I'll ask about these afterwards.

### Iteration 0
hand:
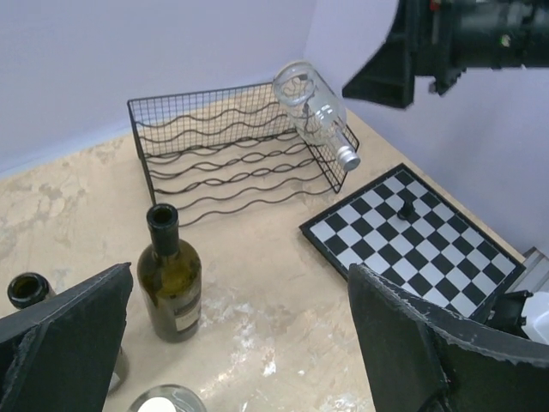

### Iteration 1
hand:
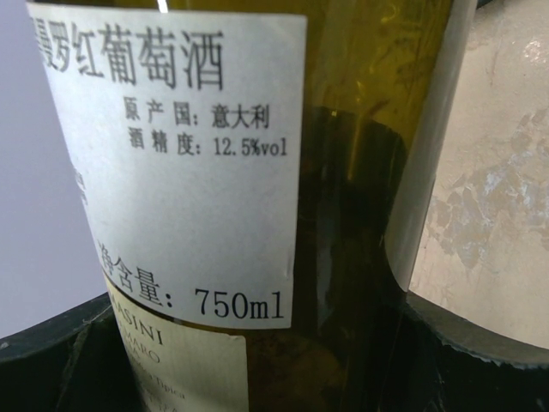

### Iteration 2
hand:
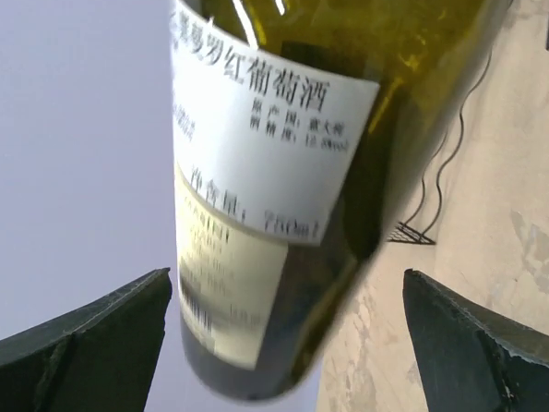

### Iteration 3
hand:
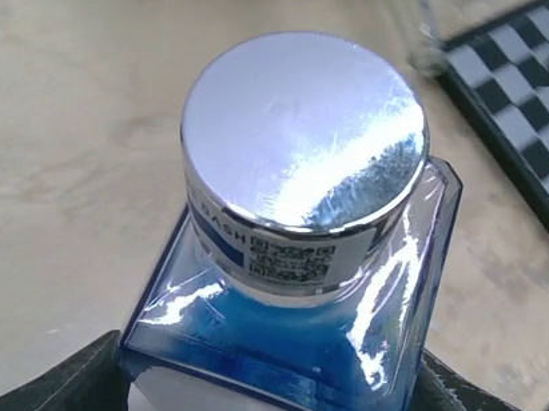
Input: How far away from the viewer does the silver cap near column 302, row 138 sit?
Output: 7.6 cm
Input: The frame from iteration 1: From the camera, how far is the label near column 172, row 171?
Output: 4.7 cm
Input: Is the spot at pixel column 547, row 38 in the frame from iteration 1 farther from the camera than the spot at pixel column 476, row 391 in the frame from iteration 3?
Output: Yes
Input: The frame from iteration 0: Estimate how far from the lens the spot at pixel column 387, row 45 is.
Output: 33.6 cm
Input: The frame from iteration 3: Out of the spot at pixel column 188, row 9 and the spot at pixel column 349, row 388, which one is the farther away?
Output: The spot at pixel column 188, row 9
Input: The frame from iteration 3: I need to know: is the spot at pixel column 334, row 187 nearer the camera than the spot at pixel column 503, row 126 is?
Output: Yes
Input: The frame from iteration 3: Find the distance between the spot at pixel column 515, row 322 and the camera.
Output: 46.2 cm
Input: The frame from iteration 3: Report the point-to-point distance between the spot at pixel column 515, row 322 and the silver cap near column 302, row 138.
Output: 44.5 cm
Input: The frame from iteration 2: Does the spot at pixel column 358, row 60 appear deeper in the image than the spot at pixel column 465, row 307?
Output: No
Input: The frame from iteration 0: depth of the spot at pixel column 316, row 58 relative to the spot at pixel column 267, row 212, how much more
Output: 29.8 cm
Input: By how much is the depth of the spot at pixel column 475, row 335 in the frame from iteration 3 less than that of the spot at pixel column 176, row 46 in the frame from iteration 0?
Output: 32.3 cm
